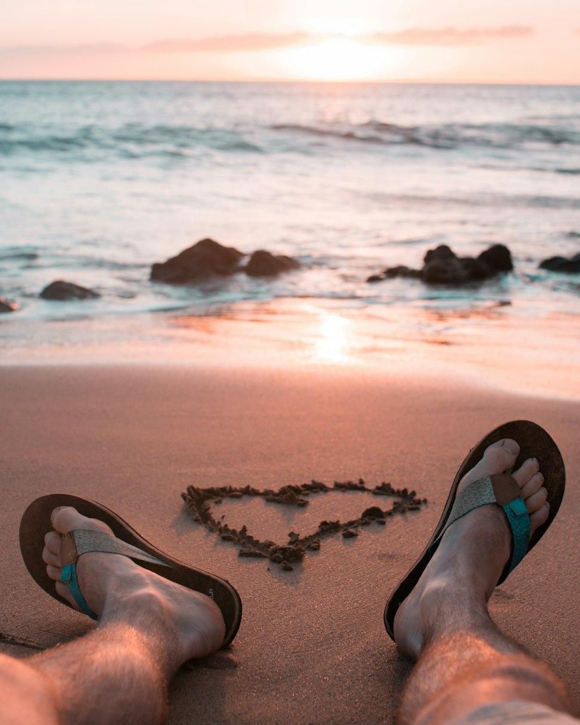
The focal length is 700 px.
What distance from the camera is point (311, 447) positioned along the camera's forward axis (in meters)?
2.58

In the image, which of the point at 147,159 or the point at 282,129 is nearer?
the point at 147,159

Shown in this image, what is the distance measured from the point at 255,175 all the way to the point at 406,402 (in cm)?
1388

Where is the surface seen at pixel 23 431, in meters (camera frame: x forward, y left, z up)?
(2.69, 1.03, -0.27)

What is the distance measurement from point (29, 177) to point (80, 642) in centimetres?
1465

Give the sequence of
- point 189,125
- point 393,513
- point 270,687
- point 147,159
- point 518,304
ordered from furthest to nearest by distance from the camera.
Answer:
point 189,125
point 147,159
point 518,304
point 393,513
point 270,687

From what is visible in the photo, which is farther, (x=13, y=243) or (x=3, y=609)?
(x=13, y=243)

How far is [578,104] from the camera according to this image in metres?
53.9

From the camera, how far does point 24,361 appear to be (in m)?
3.77

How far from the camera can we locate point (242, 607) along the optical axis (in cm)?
169

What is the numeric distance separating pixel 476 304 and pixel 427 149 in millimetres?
18788

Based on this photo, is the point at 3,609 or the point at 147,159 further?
the point at 147,159

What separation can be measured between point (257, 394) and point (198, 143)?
66.1ft

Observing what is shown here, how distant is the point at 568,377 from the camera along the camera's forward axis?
11.5 feet

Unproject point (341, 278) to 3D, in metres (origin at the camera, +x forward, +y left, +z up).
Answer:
(7.05, -0.53, 0.85)

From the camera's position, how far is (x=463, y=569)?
1.60 meters

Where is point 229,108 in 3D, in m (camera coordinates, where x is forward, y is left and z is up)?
(40.93, 3.54, 14.95)

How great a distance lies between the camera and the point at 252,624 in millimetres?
1634

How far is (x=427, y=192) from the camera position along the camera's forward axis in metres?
13.6

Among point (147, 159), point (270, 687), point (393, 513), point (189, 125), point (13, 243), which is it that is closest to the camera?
point (270, 687)

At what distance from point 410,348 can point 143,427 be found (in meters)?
1.94

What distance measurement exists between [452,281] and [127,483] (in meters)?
5.21

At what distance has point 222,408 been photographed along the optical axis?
2960mm
